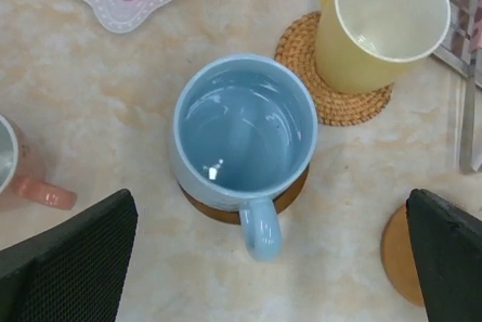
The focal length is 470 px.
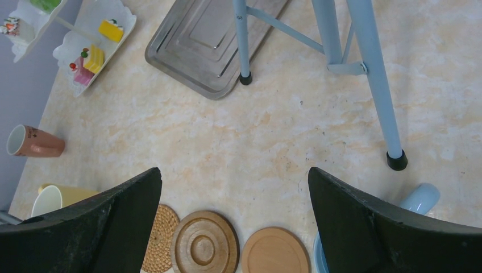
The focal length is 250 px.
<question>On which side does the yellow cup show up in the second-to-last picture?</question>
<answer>right</answer>
